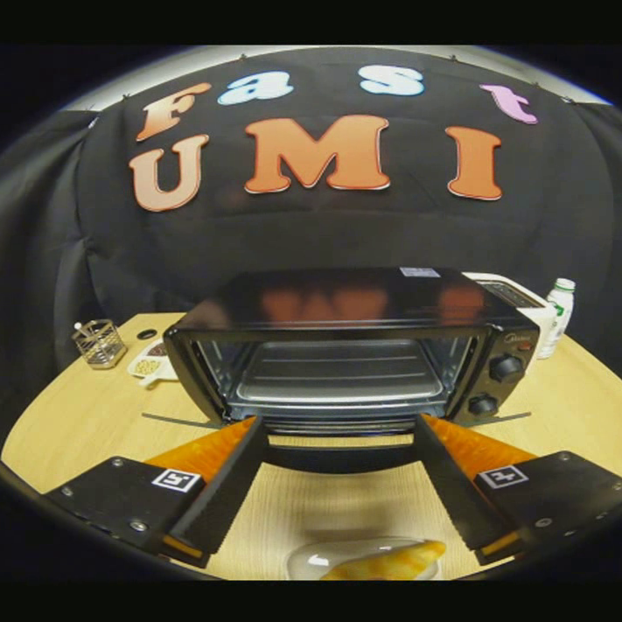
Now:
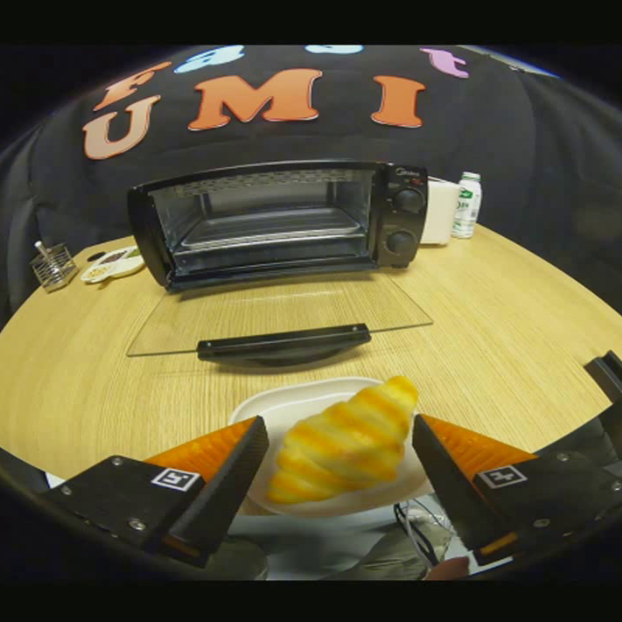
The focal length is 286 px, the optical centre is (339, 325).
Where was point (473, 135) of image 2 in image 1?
[553, 209]
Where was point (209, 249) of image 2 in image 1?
[268, 406]
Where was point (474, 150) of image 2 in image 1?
[556, 226]
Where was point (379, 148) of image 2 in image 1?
[457, 228]
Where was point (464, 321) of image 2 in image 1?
hidden
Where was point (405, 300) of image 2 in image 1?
hidden
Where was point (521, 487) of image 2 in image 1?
on the gripper
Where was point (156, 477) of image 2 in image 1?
on the gripper
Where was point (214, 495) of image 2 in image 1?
on the gripper
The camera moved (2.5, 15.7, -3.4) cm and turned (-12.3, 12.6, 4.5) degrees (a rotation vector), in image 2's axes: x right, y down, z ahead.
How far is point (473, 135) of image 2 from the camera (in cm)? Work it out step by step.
Same point in image 1: (553, 209)
Lens distortion: too large to triangulate
Estimated depth: about 70.0 cm
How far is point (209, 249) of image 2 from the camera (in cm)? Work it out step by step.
Same point in image 1: (268, 406)
Lens distortion: too large to triangulate
Estimated depth: about 33.6 cm
